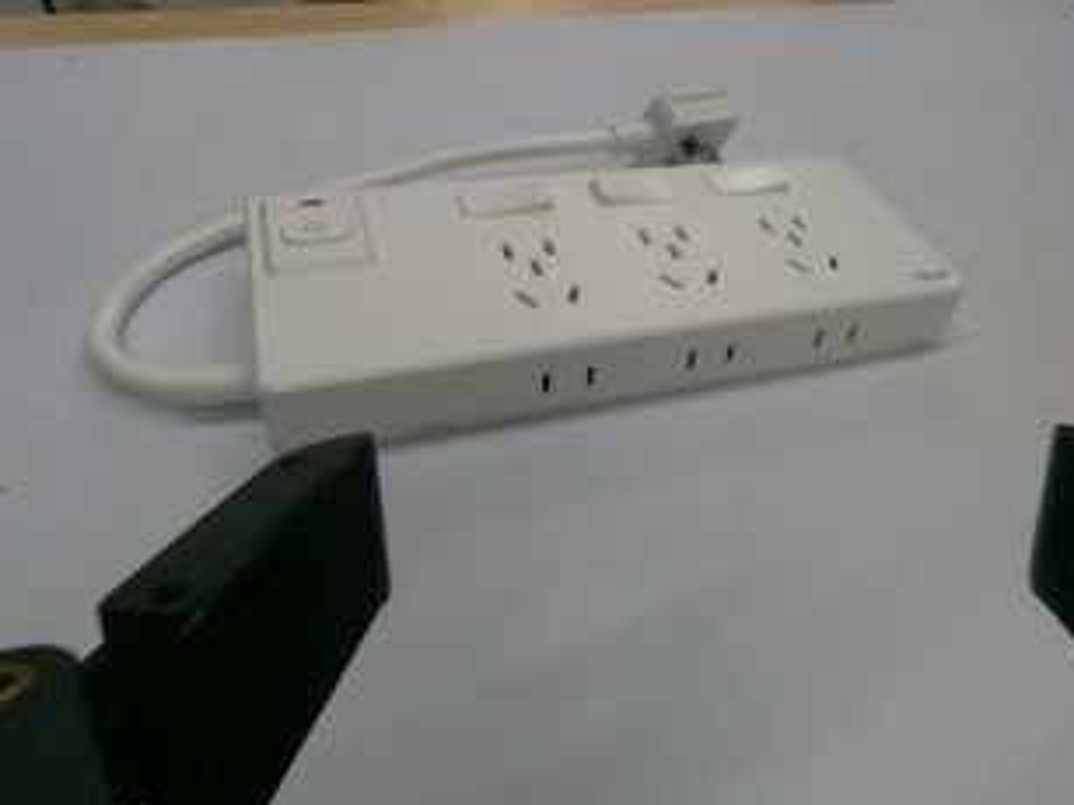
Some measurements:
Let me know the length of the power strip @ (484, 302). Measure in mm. 210
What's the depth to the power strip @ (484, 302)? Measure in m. 0.208
